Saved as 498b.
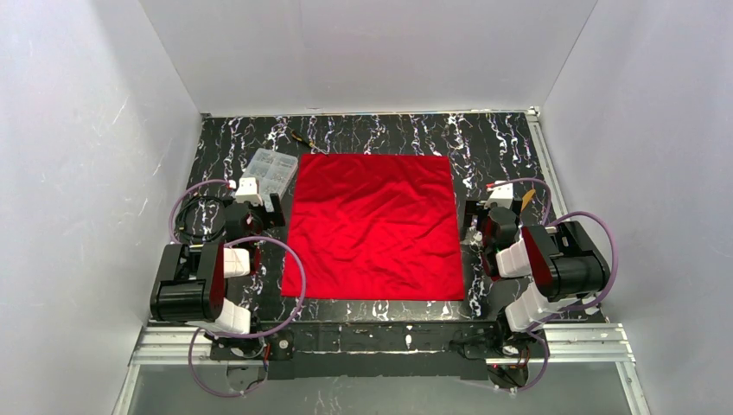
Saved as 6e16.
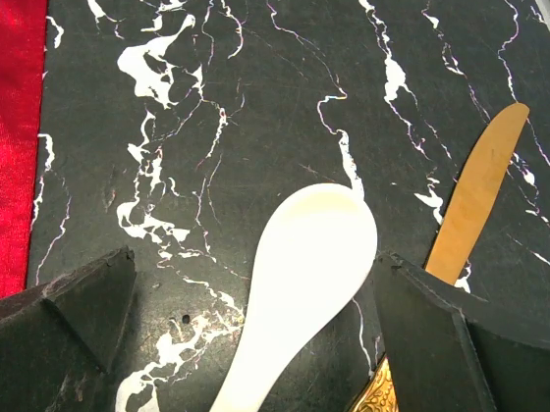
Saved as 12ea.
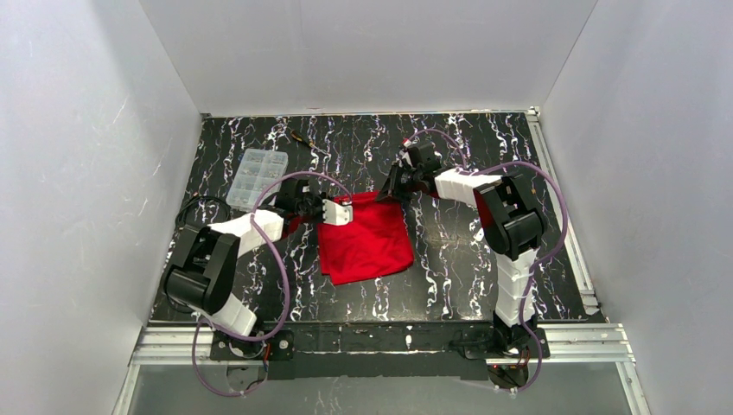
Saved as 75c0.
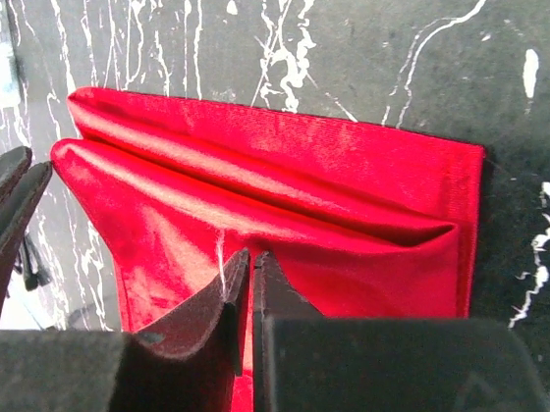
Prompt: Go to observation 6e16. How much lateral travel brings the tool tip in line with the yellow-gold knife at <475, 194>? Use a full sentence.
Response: The side offset from the fingertips to the yellow-gold knife at <475, 194> works out to 0.106 metres to the right.

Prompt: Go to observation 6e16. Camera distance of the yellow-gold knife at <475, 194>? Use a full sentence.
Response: The yellow-gold knife at <475, 194> appears at a camera distance of 0.203 metres.

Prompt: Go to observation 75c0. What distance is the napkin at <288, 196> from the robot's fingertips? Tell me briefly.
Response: The napkin at <288, 196> lies roughly 0.027 metres from the fingertips.

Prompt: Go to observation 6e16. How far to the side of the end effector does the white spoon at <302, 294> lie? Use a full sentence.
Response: Compared with the fingertips, the white spoon at <302, 294> sits off to the side by 0.019 metres to the right.

